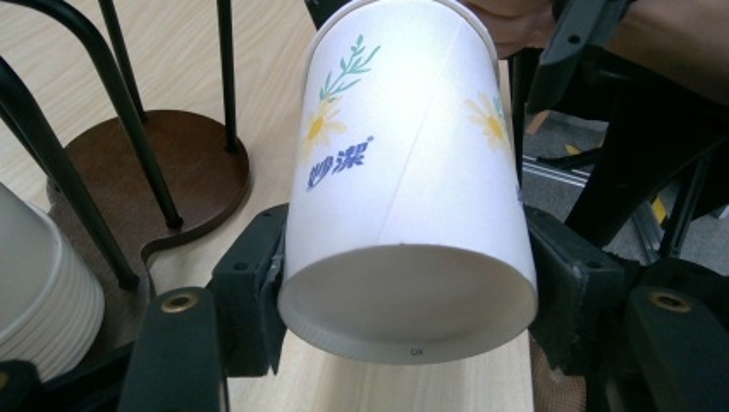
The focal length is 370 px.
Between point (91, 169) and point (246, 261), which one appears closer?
point (246, 261)

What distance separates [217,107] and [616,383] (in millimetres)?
288

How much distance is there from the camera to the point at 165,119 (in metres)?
0.248

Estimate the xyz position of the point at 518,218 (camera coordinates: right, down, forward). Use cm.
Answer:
(2.8, 0.2, 6.7)

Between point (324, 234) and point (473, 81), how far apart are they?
0.151 feet

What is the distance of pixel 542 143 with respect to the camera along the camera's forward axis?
1.442 metres

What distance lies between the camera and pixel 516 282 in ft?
0.204

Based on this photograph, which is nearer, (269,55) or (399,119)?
(399,119)

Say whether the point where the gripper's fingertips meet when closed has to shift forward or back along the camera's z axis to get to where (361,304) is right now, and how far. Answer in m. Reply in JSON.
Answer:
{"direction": "back", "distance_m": 0.044}

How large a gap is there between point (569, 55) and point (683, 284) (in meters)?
0.287

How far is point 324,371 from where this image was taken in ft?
0.582

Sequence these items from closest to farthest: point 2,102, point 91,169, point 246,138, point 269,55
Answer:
point 2,102, point 91,169, point 246,138, point 269,55

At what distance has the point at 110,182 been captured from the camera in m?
0.209

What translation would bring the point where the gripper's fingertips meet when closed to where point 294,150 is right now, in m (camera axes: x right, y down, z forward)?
(-0.060, -0.048, 0.154)

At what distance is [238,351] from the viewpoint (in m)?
0.069

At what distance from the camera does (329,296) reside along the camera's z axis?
0.068 metres

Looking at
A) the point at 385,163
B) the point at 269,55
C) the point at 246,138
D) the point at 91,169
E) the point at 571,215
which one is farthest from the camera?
the point at 571,215

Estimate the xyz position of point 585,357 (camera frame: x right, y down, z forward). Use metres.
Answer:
(0.040, 0.028, 0.067)

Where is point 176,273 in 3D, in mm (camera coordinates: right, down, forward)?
(-99, 35, 195)

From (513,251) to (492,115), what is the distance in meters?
0.030

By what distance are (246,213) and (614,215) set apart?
1.336 ft

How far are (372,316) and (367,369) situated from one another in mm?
123

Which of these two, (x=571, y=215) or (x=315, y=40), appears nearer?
(x=315, y=40)

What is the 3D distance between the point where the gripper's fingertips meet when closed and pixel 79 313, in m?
0.131

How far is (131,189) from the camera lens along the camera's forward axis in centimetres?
20.8

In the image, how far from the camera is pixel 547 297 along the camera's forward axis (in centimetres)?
7.1

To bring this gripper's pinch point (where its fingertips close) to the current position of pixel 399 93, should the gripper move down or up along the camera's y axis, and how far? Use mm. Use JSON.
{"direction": "up", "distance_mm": 29}
